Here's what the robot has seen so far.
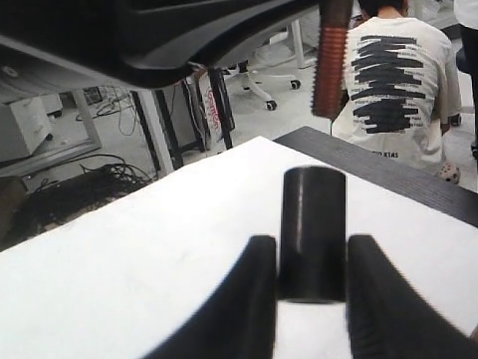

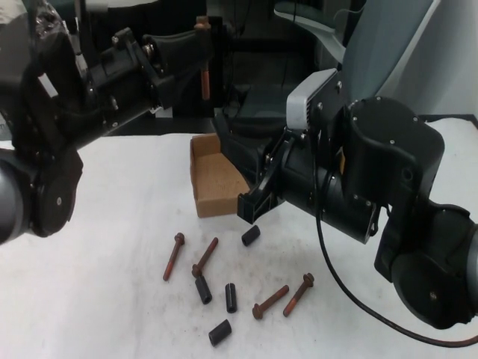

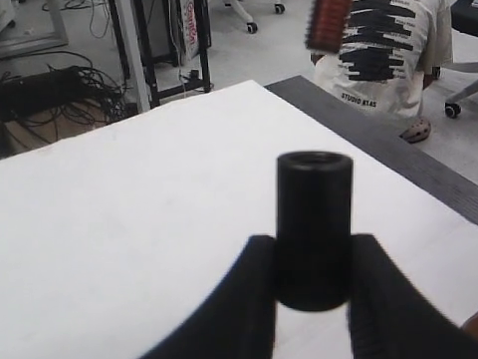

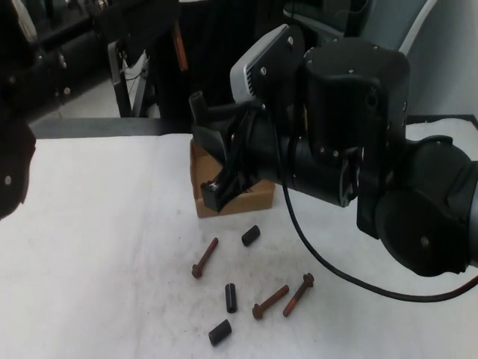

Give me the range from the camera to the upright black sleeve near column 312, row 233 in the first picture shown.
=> Roughly 115 millimetres
